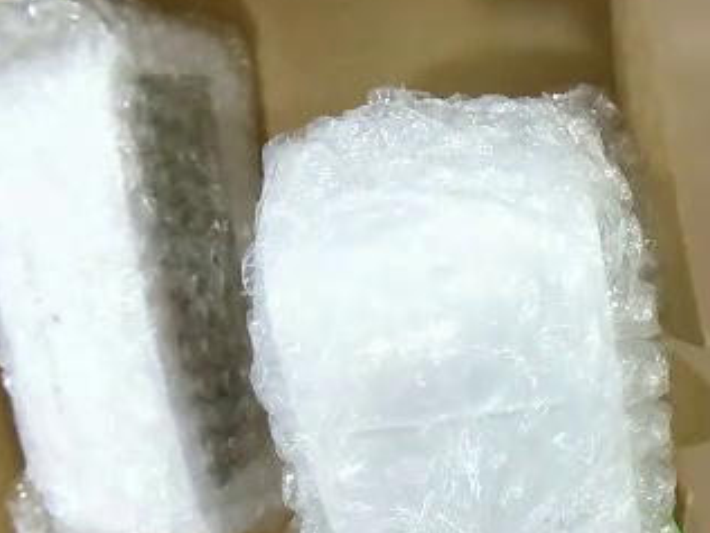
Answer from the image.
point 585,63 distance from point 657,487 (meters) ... 0.140
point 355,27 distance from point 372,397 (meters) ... 0.155
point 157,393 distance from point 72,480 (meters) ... 0.035
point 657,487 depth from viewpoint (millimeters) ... 110
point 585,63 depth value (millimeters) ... 216
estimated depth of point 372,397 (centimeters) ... 10.8
